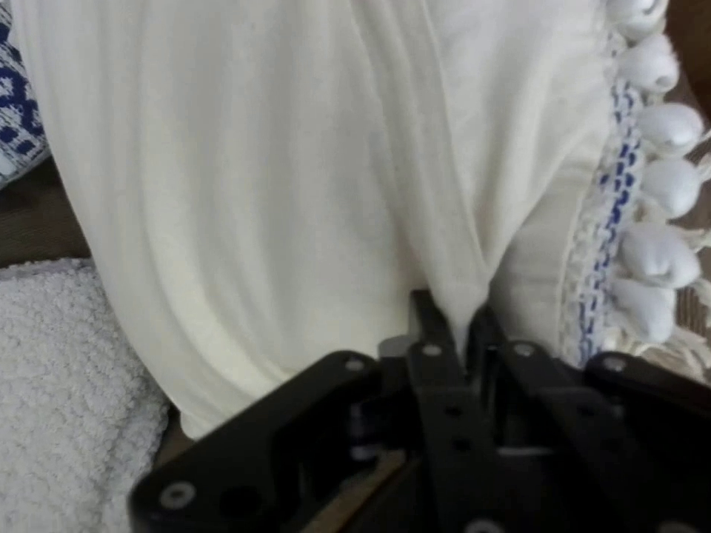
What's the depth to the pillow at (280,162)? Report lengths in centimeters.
Approximately 17.8 cm.
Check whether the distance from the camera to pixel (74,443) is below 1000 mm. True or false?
true
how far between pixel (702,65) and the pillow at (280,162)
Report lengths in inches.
The distance is about 31.1 in.
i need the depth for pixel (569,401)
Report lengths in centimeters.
Somewhere near 10.1 cm.
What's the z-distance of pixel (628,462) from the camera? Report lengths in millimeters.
It's roughly 84 mm from the lens.
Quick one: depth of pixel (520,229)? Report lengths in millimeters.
Close to 163 mm.
